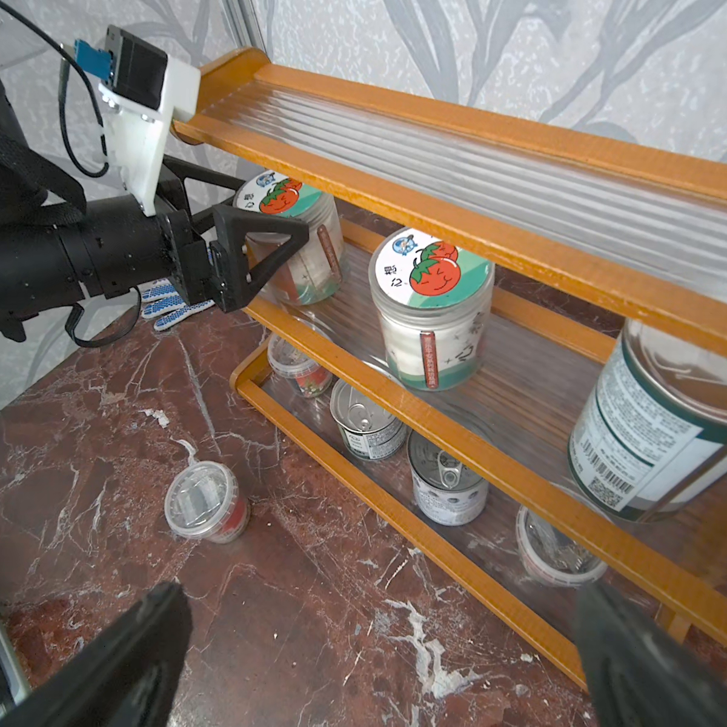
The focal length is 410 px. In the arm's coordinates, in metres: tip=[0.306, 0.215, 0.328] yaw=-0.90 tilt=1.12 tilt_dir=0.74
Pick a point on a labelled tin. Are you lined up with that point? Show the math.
Labelled tin: at (647, 427)
Spot straight below the gripper: (438, 671)
Offset right in the image ≈ 0.110 m
Offset up in the image ≈ 0.074 m
Image right, in the arm's axes = (cos(yaw), sin(yaw)) = (cos(-0.90), sin(-0.90)) = (0.622, -0.783)
Image up, in the arm's axes = (-sin(yaw), cos(yaw)) = (0.783, 0.622)
Move = offset right × image right + offset up × image up = 0.110 × (0.622, -0.783) + 0.074 × (0.783, 0.622) = (0.126, -0.040) m
New position = tip + move = (0.306, 0.215) + (0.126, -0.040) = (0.432, 0.175) m
Distance to move = √(0.126² + (-0.040)²) = 0.132 m
Lined up (within 0.02 m)? 0.132 ≥ 0.02, so no
